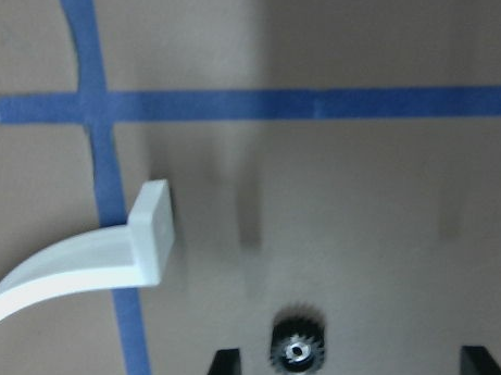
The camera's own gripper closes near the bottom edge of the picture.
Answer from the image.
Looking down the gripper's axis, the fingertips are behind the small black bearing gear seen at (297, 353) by 3.2 centimetres.
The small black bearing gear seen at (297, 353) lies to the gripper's left.
